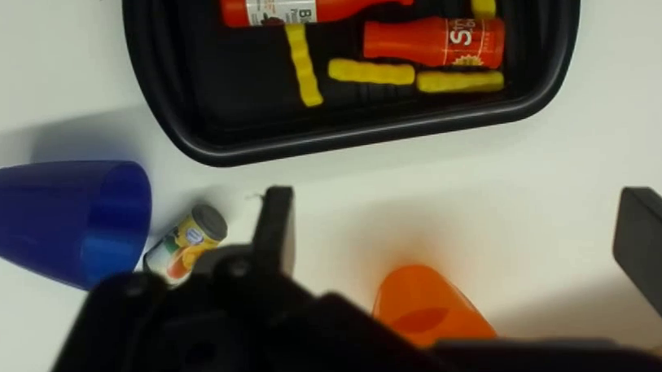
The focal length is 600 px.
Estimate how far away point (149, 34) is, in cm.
34.3
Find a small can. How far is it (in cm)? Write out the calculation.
Location: (179, 246)
Opposite edges: (171, 229), (198, 257)
Apparent size = √((198 − 171)² + (257 − 229)²) = 39 px
True size ≈ 2.4 cm
Distance from the camera = focal length × true size / apparent size = 600 × 2.4 / 39 = 36.9 cm
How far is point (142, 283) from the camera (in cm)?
10.8
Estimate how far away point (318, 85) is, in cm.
36.8
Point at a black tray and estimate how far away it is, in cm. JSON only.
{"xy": [221, 72], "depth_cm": 36.8}
